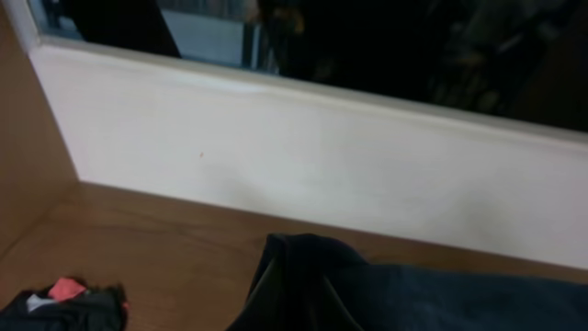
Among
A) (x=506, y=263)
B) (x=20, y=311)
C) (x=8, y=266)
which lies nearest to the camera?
(x=20, y=311)

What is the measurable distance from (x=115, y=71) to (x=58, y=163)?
0.316m

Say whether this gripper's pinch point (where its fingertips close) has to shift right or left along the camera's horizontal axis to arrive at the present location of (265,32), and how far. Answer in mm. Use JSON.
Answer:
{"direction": "left", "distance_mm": 63}

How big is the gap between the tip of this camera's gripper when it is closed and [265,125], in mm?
593

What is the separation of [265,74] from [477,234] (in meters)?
0.698

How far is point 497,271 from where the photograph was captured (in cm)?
79.0

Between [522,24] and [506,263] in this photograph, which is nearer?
[522,24]

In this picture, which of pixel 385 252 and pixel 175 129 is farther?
pixel 385 252

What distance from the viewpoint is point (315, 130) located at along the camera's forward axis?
26.18 inches

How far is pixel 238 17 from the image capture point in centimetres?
58.6

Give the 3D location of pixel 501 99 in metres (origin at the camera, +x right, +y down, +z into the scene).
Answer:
(0.446, -0.143, 0.645)

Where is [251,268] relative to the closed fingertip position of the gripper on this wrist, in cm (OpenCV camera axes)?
(-10.5, 20.7, 60.0)

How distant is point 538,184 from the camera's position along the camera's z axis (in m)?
0.690

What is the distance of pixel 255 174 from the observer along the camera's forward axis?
75.7cm

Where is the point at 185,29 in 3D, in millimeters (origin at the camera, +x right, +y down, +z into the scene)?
(-229, -278, 608)

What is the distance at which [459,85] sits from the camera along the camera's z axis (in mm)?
633

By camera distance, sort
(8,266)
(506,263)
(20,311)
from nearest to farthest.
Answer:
1. (20,311)
2. (8,266)
3. (506,263)

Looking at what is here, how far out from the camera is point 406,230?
82.1 cm

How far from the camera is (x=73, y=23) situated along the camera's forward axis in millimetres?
617

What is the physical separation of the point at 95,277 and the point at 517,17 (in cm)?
98.8

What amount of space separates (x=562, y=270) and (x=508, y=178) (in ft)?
1.267

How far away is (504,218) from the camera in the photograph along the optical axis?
76.3cm

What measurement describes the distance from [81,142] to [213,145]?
1.144 feet

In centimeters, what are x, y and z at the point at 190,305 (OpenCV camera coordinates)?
(-21.8, 28.8, 61.1)

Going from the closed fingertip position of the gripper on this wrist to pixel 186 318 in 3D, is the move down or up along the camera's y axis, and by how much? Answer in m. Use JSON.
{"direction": "down", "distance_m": 0.271}

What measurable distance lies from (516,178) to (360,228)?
392 millimetres
